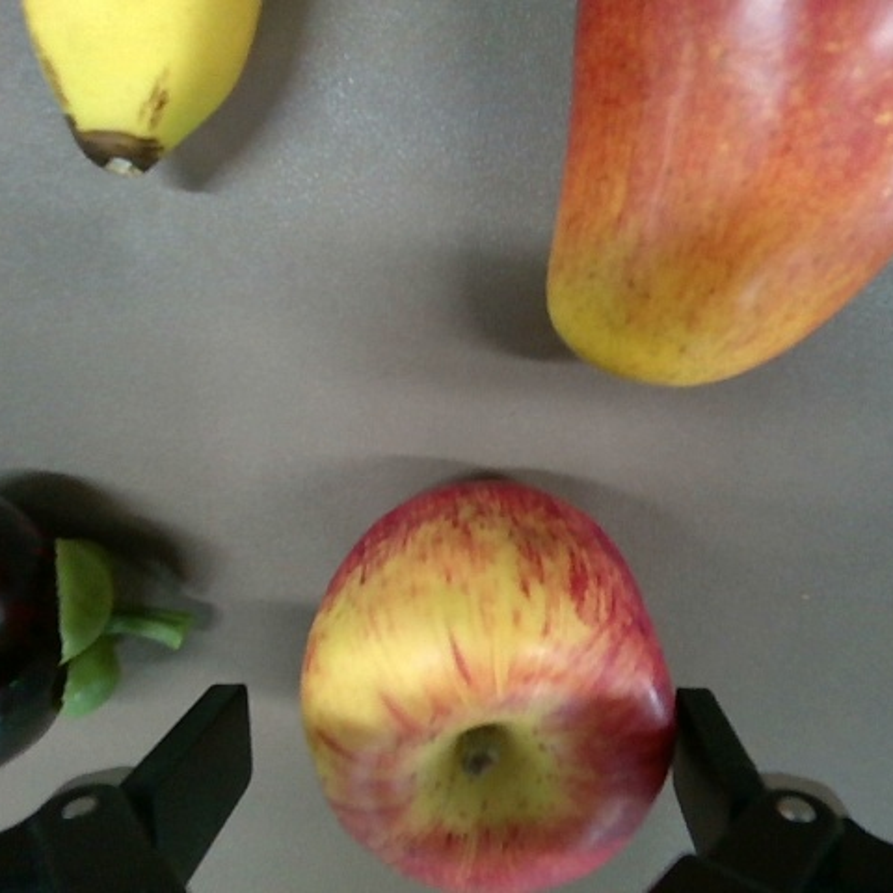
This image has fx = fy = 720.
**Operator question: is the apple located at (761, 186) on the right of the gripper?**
yes

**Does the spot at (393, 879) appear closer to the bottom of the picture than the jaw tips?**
yes

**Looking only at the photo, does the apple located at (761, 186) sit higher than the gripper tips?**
yes

